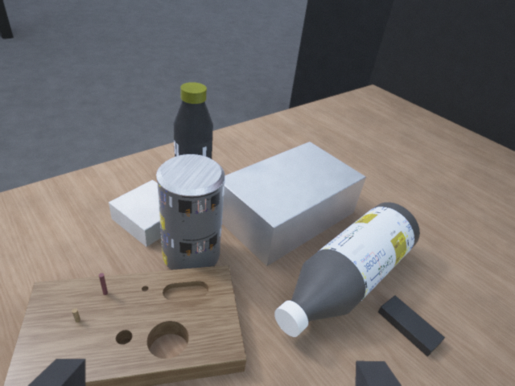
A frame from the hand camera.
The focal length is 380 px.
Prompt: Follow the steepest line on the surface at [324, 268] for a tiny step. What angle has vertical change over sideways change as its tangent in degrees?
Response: About 28 deg

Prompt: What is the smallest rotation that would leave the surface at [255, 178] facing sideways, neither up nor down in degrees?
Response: About 90 deg

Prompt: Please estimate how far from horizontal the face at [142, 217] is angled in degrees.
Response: About 0 deg

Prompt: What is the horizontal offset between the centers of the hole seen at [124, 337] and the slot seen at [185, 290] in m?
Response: About 0.071m

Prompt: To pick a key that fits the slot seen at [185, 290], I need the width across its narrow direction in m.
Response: About 0.021m

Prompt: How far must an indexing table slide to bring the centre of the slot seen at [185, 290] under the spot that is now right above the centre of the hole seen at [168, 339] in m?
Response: About 0.054m

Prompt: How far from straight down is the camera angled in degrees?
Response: About 52 deg

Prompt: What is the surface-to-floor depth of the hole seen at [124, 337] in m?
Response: About 0.016m

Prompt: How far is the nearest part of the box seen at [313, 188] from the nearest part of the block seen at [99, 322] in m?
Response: About 0.047m

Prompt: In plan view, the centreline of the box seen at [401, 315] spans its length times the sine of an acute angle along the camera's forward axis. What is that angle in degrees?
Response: About 52 deg

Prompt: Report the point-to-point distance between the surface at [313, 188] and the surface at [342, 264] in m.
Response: About 0.122m

